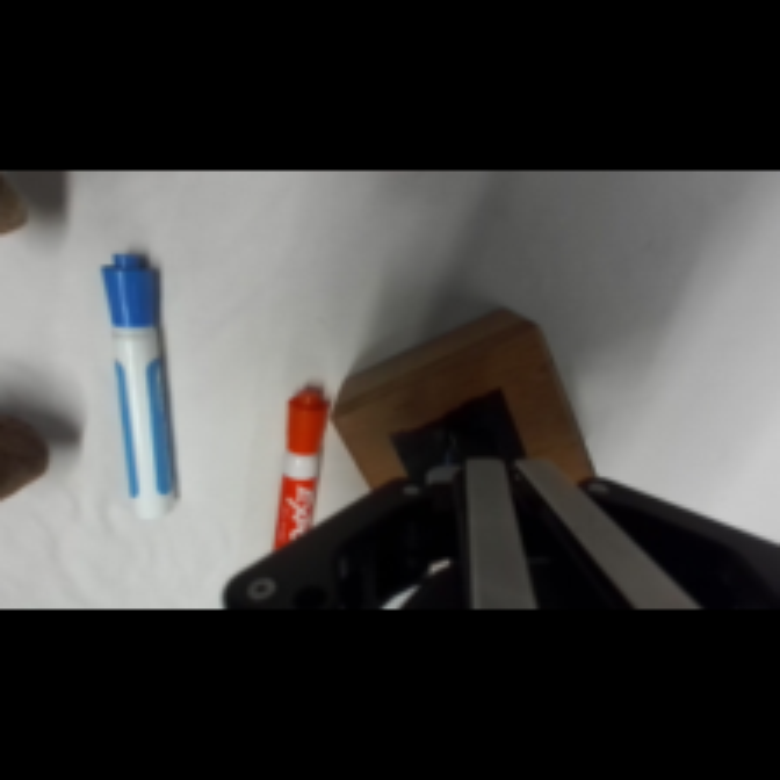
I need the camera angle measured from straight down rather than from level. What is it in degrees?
18°
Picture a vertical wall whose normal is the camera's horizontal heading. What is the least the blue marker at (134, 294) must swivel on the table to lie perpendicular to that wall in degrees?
4°
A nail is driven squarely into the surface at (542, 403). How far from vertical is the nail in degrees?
4°
